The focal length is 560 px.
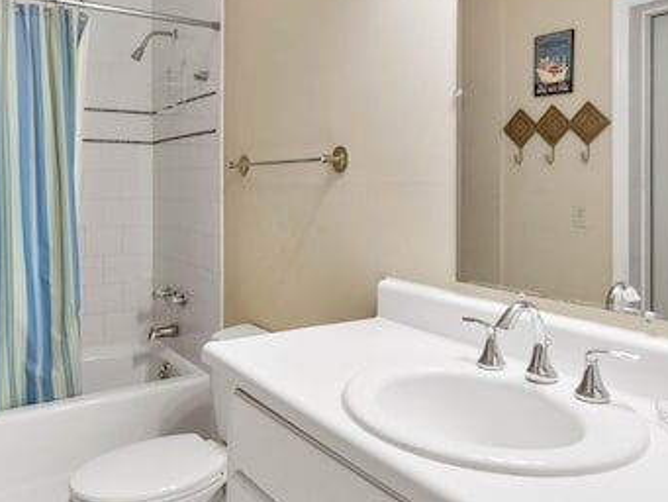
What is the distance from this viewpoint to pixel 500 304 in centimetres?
121

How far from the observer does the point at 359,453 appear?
762mm

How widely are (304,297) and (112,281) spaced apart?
1433mm

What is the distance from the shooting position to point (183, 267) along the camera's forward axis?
2.60m

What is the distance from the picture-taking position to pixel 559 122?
43.2 inches

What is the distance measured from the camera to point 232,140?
2138mm

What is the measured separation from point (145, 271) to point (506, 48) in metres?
2.26

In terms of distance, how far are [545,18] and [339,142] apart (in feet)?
2.22

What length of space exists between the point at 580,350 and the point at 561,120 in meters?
0.43

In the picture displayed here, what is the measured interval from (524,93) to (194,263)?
5.68ft

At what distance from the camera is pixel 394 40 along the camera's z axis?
1409mm

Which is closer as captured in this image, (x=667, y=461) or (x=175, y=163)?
(x=667, y=461)

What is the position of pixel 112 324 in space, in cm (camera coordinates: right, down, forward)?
(-113, 36, 280)

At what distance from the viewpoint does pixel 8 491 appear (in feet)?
5.90

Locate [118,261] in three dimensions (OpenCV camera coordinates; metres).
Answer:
(-1.12, 0.05, 2.81)

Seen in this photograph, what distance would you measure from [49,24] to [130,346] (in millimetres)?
1596

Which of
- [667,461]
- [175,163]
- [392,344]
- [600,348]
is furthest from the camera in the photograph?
[175,163]

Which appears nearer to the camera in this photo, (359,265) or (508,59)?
(508,59)

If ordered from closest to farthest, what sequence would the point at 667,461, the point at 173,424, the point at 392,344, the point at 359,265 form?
the point at 667,461 < the point at 392,344 < the point at 359,265 < the point at 173,424

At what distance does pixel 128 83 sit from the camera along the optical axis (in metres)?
2.75

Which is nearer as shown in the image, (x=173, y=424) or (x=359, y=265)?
(x=359, y=265)

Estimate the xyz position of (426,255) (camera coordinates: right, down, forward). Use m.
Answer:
(0.22, 0.00, 1.39)

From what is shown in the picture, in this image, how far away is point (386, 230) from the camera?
1486mm
